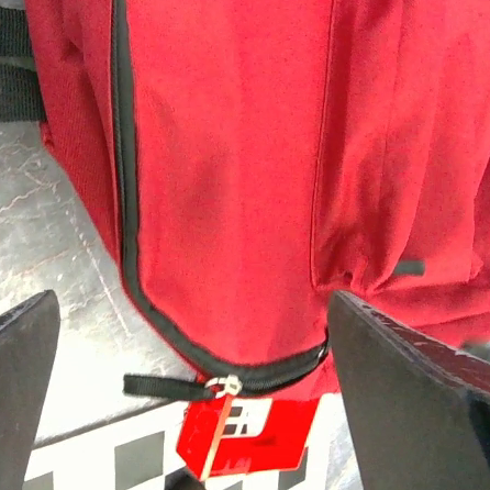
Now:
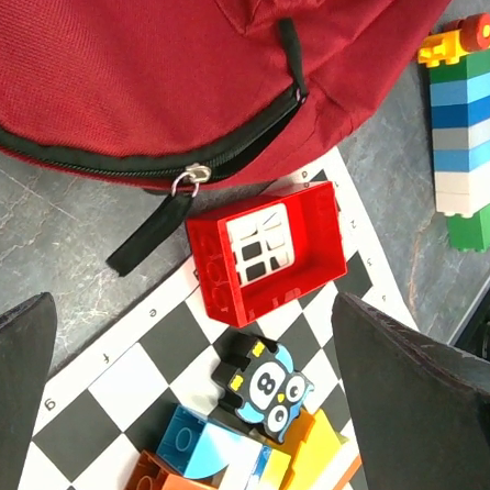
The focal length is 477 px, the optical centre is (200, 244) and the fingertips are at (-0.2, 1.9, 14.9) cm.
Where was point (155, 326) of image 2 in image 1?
[133, 441]
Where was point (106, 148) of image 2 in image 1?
[188, 332]
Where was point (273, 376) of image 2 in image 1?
out of view
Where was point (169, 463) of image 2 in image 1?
out of view
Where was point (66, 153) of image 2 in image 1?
[162, 320]
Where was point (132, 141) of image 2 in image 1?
[209, 338]
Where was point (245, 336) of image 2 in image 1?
[192, 481]
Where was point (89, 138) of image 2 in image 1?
[183, 320]
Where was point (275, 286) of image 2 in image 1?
[236, 447]
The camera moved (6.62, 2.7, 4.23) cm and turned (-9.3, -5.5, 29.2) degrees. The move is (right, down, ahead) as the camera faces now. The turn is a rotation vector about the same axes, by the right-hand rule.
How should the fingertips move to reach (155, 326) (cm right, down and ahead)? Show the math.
Same point in image 1: (133, 441)
Lens distortion: small
With the camera's turn undone = (133, 441) rotated by (9.3, 5.5, -29.2) degrees = (260, 354)
Shift in x = 260 - 155 = 105 px
Pixels from centre = 260 - 200 = 60 px
Depth = (focal length * move right - pixels from centre * move ahead) / shift = (477 * 6.62 - 60 * 4.23) / 105 = (3157.74 - 253.8) / 105 = 2903.94 / 105 = 27.7 cm
Right of the camera = (x - centre x) * depth / focal length = (155 - 200) * 27.7 / 477 = -2.6 cm
Down from the camera = (y - centre y) * depth / focal length = (326 - 244) * 27.7 / 477 = 4.8 cm
From the fingertips = (right, down, depth) - fingertips = (-2.6, 4.8, 27.7) - (-0.2, 1.9, 14.9) = (-2.4, 2.9, 12.8) cm
If I closed now, would that point be between the fingertips? no
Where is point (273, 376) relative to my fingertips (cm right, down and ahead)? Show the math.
Same point in image 1: out of view, so can't triangulate
Depth by eye: about 30.8 cm
Right of the camera = (x - centre x) * depth / focal length = (273 - 200) * 30.8 / 477 = 4.7 cm
Down from the camera = (y - centre y) * depth / focal length = (376 - 244) * 30.8 / 477 = 8.5 cm
From the fingertips = (right, down, depth) - fingertips = (4.7, 8.5, 30.8) - (-0.2, 1.9, 14.9) = (4.9, 6.6, 15.9) cm
If I closed now, would that point be between the fingertips? no
